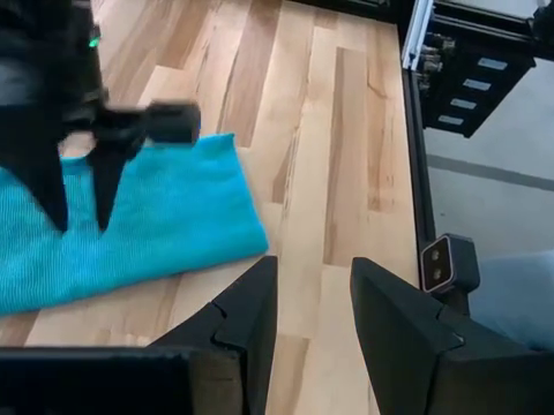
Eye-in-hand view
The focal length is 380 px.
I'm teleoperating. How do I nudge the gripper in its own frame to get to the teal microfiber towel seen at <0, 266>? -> left by 236 millimetres / down by 85 millimetres / forward by 161 millimetres
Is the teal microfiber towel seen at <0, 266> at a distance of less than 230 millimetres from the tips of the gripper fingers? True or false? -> false
